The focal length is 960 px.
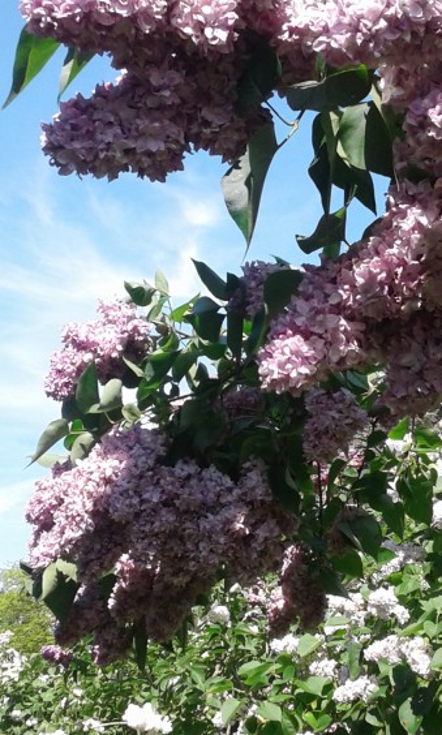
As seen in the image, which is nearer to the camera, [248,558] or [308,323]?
[308,323]

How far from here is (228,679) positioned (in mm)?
4969

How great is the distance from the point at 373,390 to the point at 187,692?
457 centimetres

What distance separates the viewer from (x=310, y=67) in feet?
4.03

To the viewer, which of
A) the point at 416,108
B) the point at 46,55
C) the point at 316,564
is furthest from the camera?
the point at 316,564

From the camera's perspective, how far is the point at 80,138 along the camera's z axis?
46.4 inches

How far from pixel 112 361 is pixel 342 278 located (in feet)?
3.40

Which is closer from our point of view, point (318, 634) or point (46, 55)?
point (46, 55)

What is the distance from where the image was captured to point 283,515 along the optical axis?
1.59 metres

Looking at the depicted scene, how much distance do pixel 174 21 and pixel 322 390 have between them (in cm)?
64

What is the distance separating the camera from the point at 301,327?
115 cm

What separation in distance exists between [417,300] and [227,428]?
0.70 meters

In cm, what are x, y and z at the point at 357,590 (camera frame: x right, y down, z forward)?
(66, 108, 464)

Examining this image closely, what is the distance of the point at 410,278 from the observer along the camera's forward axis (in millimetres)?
1063

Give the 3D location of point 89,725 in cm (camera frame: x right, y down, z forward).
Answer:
(-102, 278, 747)

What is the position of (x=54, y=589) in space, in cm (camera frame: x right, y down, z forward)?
(-31, 42, 181)

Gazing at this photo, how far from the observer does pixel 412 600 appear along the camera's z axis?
383 centimetres

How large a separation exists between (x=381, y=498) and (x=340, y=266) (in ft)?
3.01

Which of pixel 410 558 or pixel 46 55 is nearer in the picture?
pixel 46 55

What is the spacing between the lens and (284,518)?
5.23 feet

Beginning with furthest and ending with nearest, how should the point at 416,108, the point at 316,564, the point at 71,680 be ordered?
1. the point at 71,680
2. the point at 316,564
3. the point at 416,108

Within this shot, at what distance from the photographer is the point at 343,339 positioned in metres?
1.12

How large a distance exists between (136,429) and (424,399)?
2.34 feet
